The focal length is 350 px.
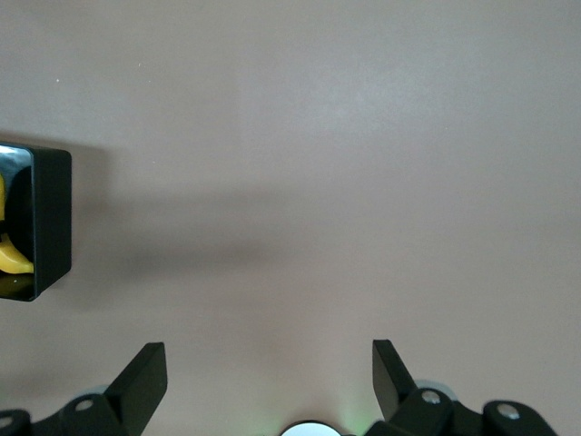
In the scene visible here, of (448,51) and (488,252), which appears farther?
(488,252)

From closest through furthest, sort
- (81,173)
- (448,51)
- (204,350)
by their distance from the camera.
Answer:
(448,51) → (81,173) → (204,350)

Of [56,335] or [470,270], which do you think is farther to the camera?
[56,335]

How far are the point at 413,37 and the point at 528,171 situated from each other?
29.1 centimetres

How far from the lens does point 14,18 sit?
55.1 cm

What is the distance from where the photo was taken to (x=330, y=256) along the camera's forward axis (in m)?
0.624

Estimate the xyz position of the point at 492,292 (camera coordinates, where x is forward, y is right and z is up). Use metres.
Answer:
(0.630, 0.361, -0.133)

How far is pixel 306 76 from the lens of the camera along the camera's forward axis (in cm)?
55.8

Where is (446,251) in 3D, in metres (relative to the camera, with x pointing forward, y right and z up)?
(0.615, 0.270, -0.056)

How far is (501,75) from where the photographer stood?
1.801 ft

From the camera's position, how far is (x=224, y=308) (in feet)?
2.141

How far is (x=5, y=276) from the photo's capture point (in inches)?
22.81

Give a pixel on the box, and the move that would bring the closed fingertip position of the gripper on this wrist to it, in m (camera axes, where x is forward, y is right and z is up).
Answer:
(51, 223), offset (0.385, -0.370, 0.053)

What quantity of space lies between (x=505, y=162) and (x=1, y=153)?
0.826 metres

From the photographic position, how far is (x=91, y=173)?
0.603m

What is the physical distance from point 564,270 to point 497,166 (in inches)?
9.04

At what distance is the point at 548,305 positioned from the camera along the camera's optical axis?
632 mm

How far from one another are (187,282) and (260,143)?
0.286 meters
